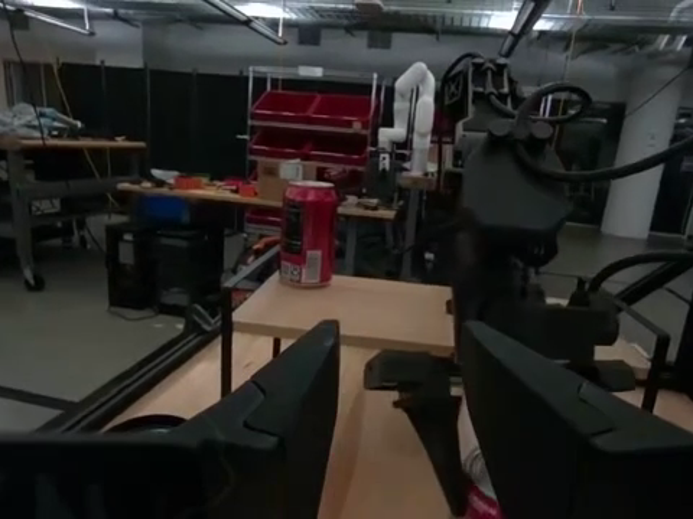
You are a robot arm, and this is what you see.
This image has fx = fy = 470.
Would you say point (373, 211) or point (147, 131) is farther from the camera?

point (147, 131)

What's the depth of point (80, 245) in this frame? I need it in m. Leave out the unit.

4.12

How far from the camera would you say point (667, 51) is? I need it in m. Leave out the unit.

4.65

Compared with point (495, 278), is point (321, 469) closer to the camera?

yep

How far off is point (608, 417) from whoever took this picture? I need it in m. Leave out the unit.

0.06

How far would I have to move to get from point (321, 469) to point (373, 211) in a straight line? I need it in m. Leave out the unit.

2.75

